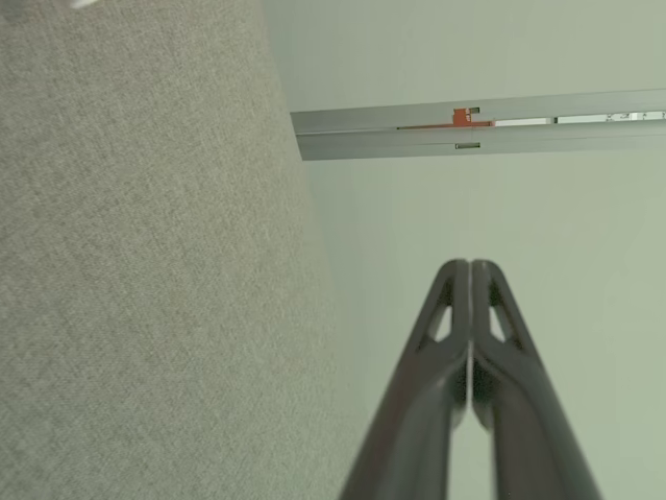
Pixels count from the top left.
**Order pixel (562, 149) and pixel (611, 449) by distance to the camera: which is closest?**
Looks like pixel (562, 149).

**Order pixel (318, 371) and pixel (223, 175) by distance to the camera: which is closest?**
Looks like pixel (223, 175).

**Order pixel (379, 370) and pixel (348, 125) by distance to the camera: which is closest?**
Looks like pixel (348, 125).

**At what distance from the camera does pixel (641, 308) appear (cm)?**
Around 76 centimeters.

